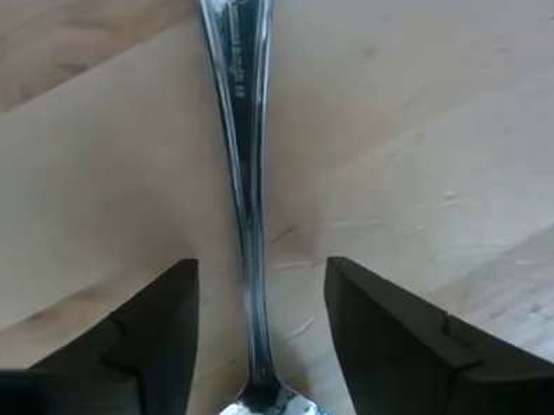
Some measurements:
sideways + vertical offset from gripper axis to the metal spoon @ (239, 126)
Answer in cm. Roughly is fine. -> Left by 1 cm and up by 4 cm.
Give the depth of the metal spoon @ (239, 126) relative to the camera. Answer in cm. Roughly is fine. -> Around 10 cm.
